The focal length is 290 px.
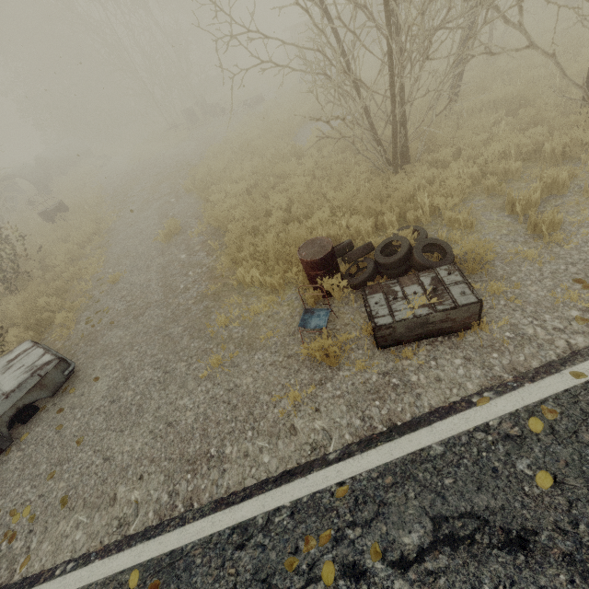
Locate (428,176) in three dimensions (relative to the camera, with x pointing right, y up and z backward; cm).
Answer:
(293, 259, -644)

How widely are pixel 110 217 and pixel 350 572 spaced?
48.6 feet

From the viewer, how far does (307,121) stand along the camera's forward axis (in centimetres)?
1351

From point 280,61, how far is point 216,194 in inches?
1160

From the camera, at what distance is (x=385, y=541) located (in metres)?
2.53

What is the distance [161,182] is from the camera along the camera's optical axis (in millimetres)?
14391

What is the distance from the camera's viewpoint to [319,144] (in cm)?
1065

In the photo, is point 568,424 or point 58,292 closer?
point 568,424

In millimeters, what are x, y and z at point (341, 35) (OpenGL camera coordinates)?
(3121, 17058, -19391)

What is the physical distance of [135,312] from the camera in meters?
7.06

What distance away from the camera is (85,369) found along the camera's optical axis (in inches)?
233

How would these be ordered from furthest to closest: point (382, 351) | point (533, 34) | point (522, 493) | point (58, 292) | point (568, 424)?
point (533, 34) → point (58, 292) → point (382, 351) → point (568, 424) → point (522, 493)

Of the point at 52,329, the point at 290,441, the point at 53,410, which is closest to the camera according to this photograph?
the point at 290,441

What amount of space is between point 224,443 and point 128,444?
1.60m

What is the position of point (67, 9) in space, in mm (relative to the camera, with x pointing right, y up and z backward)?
(-13769, 17288, -17875)

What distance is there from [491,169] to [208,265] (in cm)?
666

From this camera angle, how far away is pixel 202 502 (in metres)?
3.36

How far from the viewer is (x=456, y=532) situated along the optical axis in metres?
2.42

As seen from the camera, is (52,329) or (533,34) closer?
(52,329)

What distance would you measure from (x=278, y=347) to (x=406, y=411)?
2067mm

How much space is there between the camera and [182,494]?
11.5ft

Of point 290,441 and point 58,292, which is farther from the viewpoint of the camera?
point 58,292
